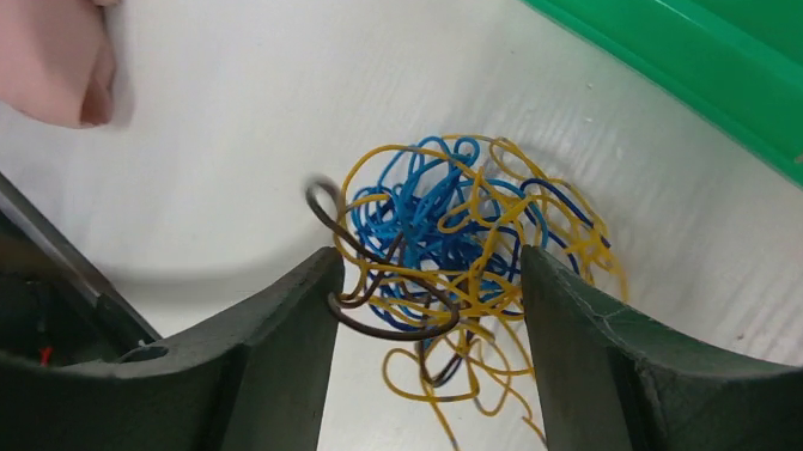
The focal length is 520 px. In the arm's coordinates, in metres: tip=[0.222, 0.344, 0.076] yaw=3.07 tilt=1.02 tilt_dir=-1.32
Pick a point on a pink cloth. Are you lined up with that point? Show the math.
Pink cloth: at (19, 42)
Going straight down, the gripper lands at: (493, 247)
Error right in the image ≈ -0.265 m
Error up in the image ≈ 0.109 m
Image right, in the arm's axes = (cos(yaw), sin(yaw)) = (cos(3.07), sin(3.07)) = (-0.997, 0.072)
Image up, in the arm's axes = (-sin(yaw), cos(yaw)) = (-0.072, -0.997)
Move = error right × image right + error up × image up = -0.265 × (-0.997, 0.072) + 0.109 × (-0.072, -0.997) = (0.256, -0.128) m
Target = tip + move = (0.222, 0.344) + (0.256, -0.128) = (0.478, 0.216) m
Distance to move = √(0.256² + (-0.128)²) = 0.286 m
Lined up (within 0.02 m)? 0.286 ≥ 0.02, so no
